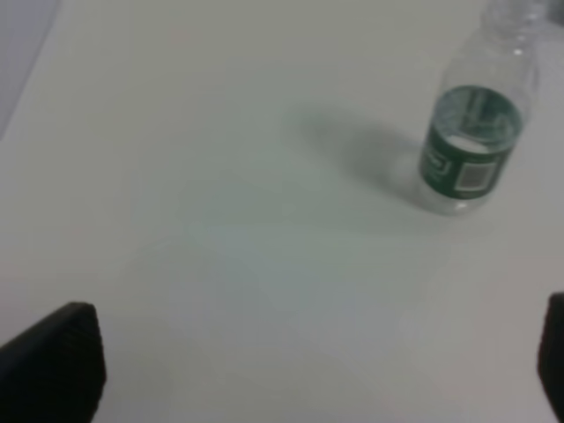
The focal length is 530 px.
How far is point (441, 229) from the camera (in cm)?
43.4
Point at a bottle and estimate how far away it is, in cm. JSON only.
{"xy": [490, 81], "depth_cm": 33.6}
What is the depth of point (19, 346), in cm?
10.3
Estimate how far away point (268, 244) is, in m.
0.431
